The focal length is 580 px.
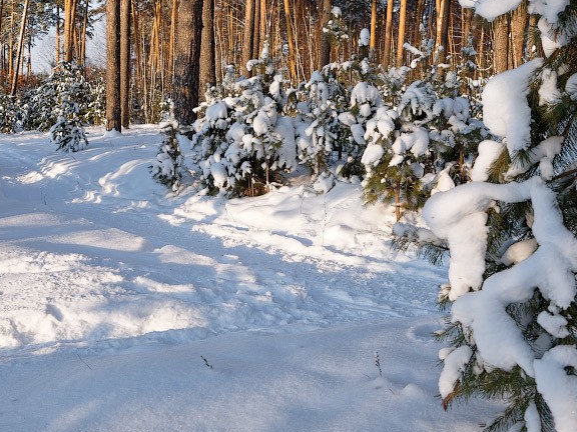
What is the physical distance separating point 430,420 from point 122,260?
292 cm

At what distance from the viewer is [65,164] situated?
10.2 m

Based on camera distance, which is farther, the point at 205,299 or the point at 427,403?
the point at 205,299

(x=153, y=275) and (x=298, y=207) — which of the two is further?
(x=298, y=207)

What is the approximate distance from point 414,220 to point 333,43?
20.7ft

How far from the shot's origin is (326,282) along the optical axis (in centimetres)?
470

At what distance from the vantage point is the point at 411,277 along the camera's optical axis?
5.00 meters

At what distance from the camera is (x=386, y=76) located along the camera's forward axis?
7.43m

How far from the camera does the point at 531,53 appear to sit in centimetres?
203

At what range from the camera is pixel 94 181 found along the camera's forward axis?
30.6ft

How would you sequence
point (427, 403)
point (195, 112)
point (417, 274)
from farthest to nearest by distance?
point (195, 112)
point (417, 274)
point (427, 403)

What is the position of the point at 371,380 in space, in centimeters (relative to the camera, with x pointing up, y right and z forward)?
(-72, 36, 272)

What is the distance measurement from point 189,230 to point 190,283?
245 cm

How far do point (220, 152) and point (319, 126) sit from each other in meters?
1.41

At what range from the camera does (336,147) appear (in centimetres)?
739

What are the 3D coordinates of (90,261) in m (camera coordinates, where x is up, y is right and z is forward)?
(-0.32, -1.50, 4.31)

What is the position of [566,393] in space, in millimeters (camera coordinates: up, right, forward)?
(-460, 735, 1645)

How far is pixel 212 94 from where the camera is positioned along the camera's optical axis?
820 cm

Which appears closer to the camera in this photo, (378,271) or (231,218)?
(378,271)

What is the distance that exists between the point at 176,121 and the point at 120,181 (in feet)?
4.33

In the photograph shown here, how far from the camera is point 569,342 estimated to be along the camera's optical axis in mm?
1750

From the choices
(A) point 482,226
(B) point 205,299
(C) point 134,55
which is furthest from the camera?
(C) point 134,55

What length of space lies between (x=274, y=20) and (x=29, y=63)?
19.4 meters
